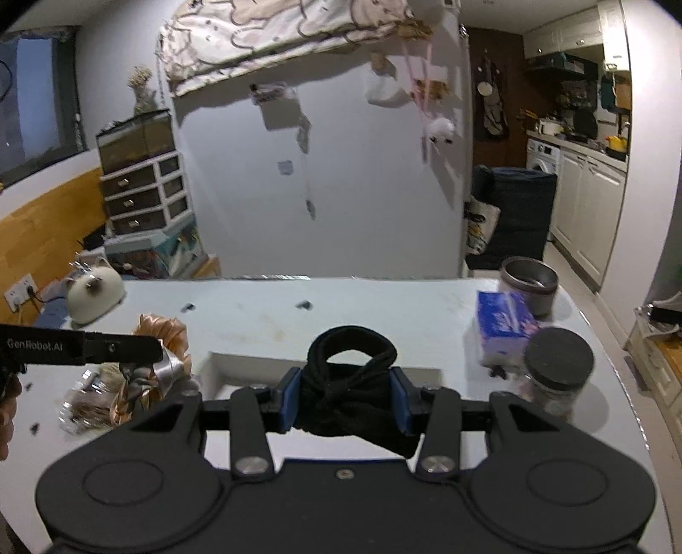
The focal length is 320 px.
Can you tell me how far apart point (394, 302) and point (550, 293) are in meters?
0.28

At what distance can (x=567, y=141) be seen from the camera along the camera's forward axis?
1.71m

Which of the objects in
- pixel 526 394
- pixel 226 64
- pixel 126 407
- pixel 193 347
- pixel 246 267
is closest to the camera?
pixel 126 407

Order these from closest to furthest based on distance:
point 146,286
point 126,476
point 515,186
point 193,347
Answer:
point 126,476, point 193,347, point 146,286, point 515,186

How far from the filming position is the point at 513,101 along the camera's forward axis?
2334 mm

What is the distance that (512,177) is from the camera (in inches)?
41.07

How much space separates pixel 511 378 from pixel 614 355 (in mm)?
1463

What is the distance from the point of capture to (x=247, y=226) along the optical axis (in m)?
1.29

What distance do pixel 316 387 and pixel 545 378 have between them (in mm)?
282

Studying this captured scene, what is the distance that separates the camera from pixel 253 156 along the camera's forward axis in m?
1.12

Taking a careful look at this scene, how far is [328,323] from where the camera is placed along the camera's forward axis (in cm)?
53.0

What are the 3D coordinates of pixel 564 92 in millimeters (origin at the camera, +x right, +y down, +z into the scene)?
(2088, -1954, 2027)

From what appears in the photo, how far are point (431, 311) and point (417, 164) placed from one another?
28.48 inches

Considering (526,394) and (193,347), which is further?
(193,347)

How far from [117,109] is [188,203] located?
64.5 cm

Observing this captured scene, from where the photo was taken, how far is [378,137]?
1010 millimetres

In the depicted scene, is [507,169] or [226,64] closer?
[226,64]

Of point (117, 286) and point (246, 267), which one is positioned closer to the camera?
point (117, 286)

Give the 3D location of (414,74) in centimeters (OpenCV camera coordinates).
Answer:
(22.5, -73.5, 85.0)

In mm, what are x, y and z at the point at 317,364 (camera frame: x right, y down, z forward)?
(-14, 34, 153)

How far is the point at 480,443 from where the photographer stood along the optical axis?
31.1 centimetres

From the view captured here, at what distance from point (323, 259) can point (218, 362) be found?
92.9 centimetres

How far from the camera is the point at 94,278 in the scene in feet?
1.92
